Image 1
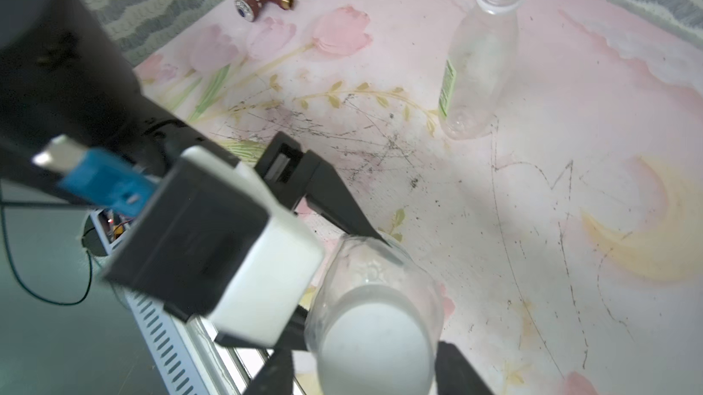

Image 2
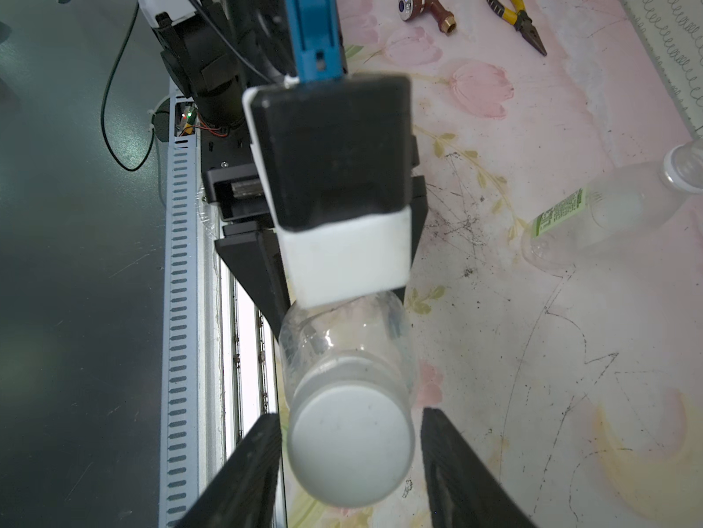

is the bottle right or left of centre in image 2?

right

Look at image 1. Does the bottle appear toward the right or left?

right

